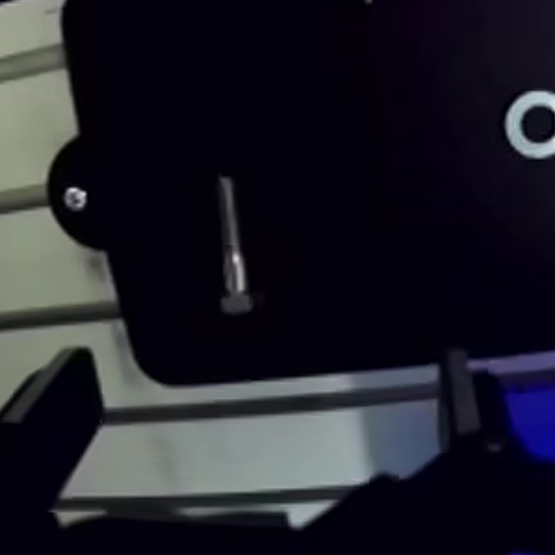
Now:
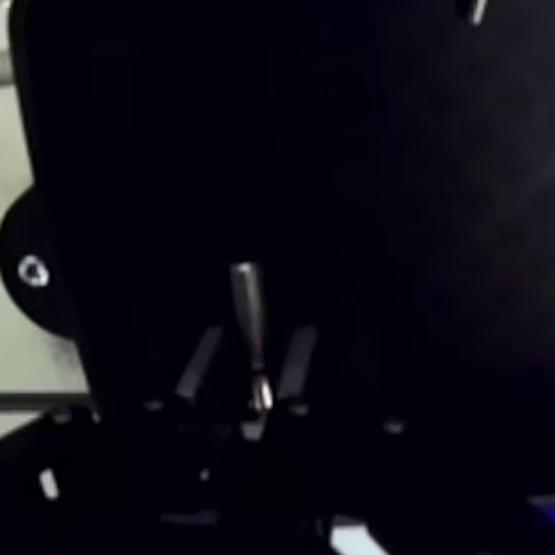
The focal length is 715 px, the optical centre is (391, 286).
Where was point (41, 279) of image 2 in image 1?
[81, 203]
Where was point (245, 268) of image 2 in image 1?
[224, 181]
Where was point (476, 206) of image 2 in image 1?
[385, 131]
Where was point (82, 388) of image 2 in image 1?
[110, 295]
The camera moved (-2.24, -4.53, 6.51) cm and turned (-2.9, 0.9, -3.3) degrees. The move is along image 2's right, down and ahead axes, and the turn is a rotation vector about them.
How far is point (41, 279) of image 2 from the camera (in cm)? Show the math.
Match in image 1: (81, 203)
Lens distortion: too large to triangulate
Estimated depth ~ 16.4 cm
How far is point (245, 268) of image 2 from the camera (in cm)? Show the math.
Match in image 1: (224, 181)
Lens distortion: small
Corrected for the turn = (224, 181) rotated by (2.9, -0.9, 3.3) degrees = (218, 133)
Disparity in y = 133 - 268 = -135 px
Pixels from centre = 133 - 286 = -153 px
Depth = (focal length * move down - pixels from centre * move ahead) / disparity = (715 * (-4.53) - (-153) * 6.51) / (-135) = (-3238.95 - (-996.03)) / (-135) = -2242.92 / (-135) = 16.6 cm
